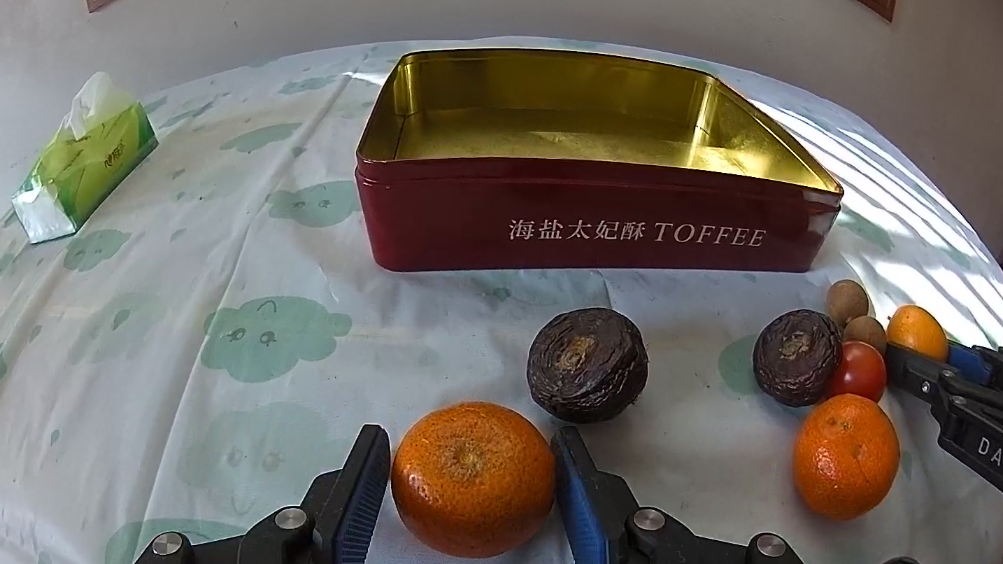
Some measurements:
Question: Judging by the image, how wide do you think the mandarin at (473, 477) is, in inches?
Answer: About 1.6 in

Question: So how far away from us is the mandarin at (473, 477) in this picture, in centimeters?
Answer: About 9.3 cm

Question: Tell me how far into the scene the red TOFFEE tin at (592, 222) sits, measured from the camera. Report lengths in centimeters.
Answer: About 16.0 cm

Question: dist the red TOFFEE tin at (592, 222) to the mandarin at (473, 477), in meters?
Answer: About 0.111 m

